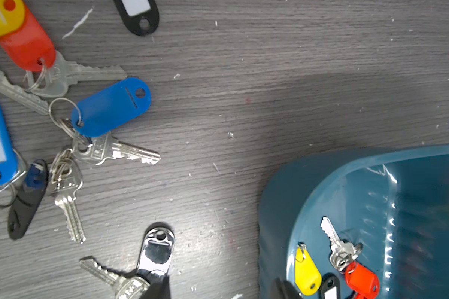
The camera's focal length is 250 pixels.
If the photo is trimmed a little at a time from the top, which of the black-tagged key at [30, 195] or the blue tag at [120, 103] gets cut off first?
(a) the black-tagged key
(b) the blue tag
Answer: b
If I want to set a napkin beside the black-tagged key at [30, 195] on the side facing the blue tag at [120, 103], which side of the black-tagged key at [30, 195] is that in the image, right or left?
(a) left
(b) right
Answer: b
If this photo were printed on thin paper and viewed from the back against a light, which side would the red tag at [28, 45] be on, left or right?
(a) left
(b) right
Answer: b
Would it be wrong to say the red tag at [28, 45] is in the right half of the picture?
(a) yes
(b) no
Answer: a
To swap the places of the blue tag at [120, 103] and the black-tagged key at [30, 195], which way in the image must the blue tag at [120, 103] move, right or left?
(a) right
(b) left
Answer: b
Zoomed in at the top of this image and scrolling down, which of the blue tag at [120, 103] or the red tag at [28, 45] comes into view first?
(a) the blue tag
(b) the red tag
Answer: b
